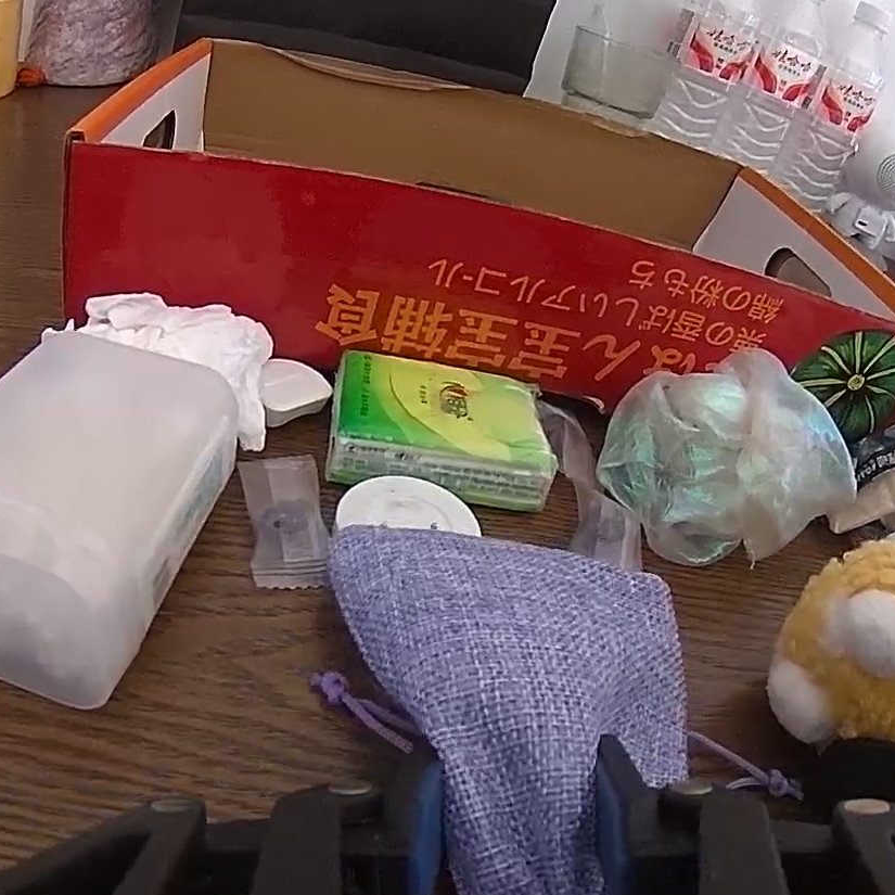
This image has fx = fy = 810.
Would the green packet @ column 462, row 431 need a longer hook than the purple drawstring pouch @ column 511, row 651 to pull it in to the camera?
Yes
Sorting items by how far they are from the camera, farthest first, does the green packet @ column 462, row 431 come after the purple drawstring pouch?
No
